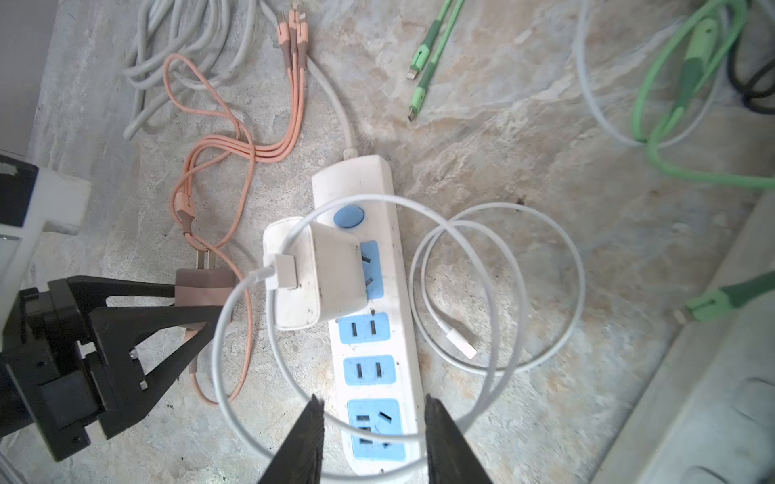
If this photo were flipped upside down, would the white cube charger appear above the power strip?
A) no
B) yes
B) yes
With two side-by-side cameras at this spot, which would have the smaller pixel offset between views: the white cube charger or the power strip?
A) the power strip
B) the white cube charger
A) the power strip
